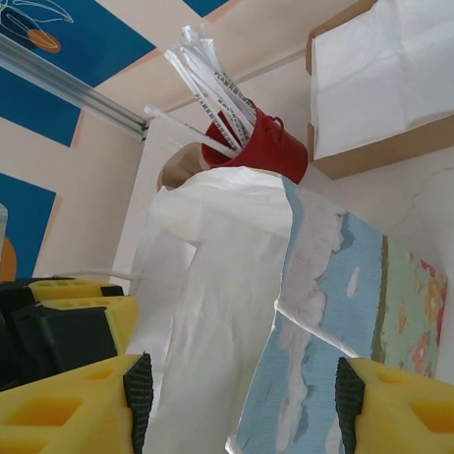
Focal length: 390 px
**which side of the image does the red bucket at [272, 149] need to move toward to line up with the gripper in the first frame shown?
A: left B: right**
A

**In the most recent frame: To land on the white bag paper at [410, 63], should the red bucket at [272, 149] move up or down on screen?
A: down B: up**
B

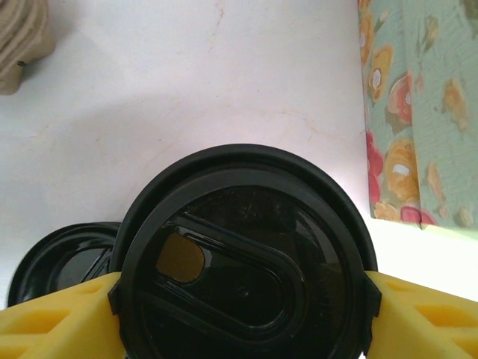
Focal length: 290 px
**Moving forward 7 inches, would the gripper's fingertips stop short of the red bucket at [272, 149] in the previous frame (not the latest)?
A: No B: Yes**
B

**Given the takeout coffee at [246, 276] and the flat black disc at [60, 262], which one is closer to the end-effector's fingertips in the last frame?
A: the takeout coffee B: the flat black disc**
A

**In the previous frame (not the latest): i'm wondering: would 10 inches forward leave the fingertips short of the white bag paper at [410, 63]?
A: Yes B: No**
A

